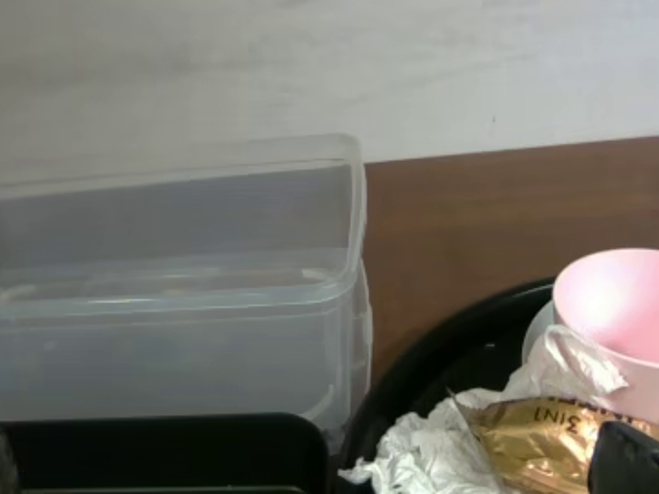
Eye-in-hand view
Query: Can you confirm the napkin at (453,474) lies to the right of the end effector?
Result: yes
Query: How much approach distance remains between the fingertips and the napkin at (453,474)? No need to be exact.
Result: about 0.12 meters
